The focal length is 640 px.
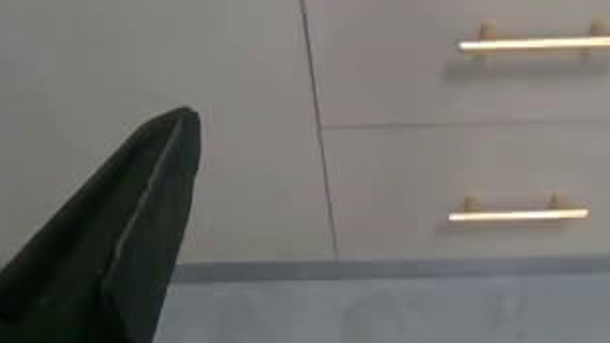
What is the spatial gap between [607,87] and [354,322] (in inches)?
16.29

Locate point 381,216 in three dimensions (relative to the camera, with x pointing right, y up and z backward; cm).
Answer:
(9.3, -5.4, -76.9)

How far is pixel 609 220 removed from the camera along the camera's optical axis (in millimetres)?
761

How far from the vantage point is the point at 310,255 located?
83.4 cm

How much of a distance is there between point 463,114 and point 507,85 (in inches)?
2.15

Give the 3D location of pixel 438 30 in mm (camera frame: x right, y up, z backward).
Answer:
(121, 128, -566)

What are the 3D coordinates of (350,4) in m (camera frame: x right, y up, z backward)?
(0.040, 0.145, -0.553)

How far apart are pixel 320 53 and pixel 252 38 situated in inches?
2.49

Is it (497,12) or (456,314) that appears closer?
(497,12)

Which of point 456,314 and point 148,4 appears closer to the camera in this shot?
point 148,4

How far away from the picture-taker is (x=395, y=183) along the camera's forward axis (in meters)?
0.724

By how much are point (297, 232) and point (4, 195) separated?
12.86 inches

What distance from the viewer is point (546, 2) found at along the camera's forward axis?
0.537m

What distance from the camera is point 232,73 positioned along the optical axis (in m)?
0.618

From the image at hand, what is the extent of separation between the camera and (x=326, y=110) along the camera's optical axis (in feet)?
2.124

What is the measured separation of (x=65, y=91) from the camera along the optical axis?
647mm

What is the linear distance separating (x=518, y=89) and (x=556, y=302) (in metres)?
0.319

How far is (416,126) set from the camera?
25.86 inches

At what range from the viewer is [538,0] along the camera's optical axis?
1.760 feet

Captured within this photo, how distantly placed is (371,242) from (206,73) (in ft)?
1.041

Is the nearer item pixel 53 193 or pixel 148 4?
pixel 148 4
